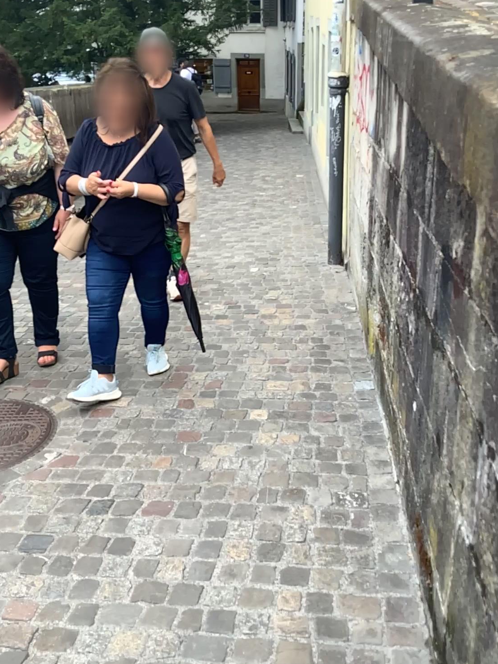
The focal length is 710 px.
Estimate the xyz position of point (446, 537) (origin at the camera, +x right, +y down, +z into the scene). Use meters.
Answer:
(0.47, 0.49, 1.70)

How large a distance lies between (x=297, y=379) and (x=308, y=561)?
1349 mm

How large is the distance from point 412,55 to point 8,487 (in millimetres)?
2015

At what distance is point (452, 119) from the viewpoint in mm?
1277

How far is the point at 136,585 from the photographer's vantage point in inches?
82.6

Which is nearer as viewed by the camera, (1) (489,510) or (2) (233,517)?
(1) (489,510)

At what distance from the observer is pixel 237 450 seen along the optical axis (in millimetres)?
2820

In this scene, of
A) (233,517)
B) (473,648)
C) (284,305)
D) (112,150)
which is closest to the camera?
(473,648)

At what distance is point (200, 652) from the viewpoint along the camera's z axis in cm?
184

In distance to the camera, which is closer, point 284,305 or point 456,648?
point 456,648

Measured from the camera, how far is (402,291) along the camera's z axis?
8.42 feet

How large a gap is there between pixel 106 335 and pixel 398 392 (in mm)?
1370

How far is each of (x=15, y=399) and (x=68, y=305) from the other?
1.13m

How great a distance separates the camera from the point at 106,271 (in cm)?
321

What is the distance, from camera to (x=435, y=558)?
178 cm

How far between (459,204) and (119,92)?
183cm

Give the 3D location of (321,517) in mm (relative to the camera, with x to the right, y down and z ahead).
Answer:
(242, 618, 2370)

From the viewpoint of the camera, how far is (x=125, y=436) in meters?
2.97

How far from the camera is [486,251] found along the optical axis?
49.9 inches

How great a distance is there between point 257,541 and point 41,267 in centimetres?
191

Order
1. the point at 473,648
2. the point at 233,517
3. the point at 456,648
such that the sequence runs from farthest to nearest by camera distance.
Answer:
the point at 233,517, the point at 456,648, the point at 473,648

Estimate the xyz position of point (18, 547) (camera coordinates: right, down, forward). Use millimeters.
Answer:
(-732, 685, 2298)
